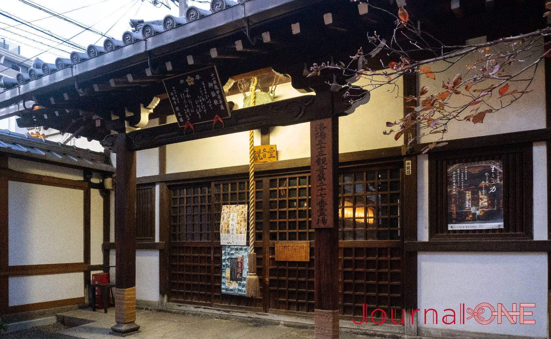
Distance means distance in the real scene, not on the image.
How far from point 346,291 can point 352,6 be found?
4.50 metres

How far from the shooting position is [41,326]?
8.12m

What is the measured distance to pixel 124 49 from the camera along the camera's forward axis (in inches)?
217

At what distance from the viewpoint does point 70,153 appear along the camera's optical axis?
9.43m

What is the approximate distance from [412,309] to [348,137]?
2840 millimetres

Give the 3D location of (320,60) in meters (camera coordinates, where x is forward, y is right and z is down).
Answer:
(4.83, 0.55, -1.33)

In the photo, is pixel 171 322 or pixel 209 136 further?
pixel 171 322

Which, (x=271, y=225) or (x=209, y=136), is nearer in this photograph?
(x=209, y=136)

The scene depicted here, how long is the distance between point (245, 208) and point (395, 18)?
15.8 ft

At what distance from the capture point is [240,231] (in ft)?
25.7

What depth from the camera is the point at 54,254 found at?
8.70 meters

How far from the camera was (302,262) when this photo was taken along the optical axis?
23.3 feet

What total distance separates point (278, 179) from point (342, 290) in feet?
7.48

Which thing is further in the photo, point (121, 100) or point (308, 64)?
point (121, 100)

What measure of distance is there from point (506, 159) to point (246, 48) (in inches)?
146

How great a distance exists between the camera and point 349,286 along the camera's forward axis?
656 centimetres

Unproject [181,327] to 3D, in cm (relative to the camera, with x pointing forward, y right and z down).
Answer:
(707, -167, 282)

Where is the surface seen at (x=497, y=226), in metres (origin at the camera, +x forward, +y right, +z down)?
(5.27, 2.95, 0.76)

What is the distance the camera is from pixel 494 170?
17.5ft

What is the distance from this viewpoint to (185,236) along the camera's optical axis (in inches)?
344

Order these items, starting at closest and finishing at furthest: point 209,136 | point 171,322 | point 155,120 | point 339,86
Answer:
point 339,86 → point 209,136 → point 171,322 → point 155,120

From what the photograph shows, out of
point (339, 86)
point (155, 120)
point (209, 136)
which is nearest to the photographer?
point (339, 86)

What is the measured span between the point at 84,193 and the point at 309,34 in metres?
7.40
